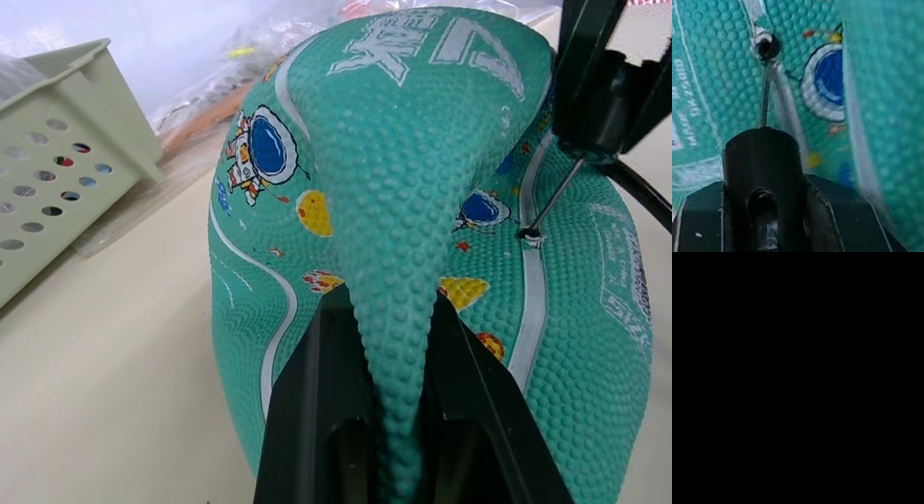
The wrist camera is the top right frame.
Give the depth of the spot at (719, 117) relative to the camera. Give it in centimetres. 11.0
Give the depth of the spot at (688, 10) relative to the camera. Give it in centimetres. 10.6
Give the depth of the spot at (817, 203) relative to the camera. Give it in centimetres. 8.6
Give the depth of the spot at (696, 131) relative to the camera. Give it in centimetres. 11.2
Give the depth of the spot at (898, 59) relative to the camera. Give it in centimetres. 7.8
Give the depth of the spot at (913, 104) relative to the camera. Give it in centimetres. 7.9
